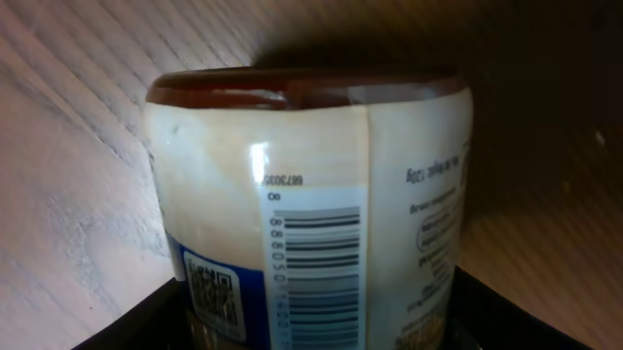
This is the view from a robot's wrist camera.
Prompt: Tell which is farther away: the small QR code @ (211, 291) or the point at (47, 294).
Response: The point at (47, 294).

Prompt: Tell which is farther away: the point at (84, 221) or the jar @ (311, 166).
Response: The point at (84, 221).

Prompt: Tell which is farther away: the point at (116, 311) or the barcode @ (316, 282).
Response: The point at (116, 311).

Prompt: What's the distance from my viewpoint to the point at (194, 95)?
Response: ~54 mm.

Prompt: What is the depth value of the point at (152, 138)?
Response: ~61 mm.

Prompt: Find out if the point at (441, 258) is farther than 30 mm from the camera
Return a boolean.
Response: True

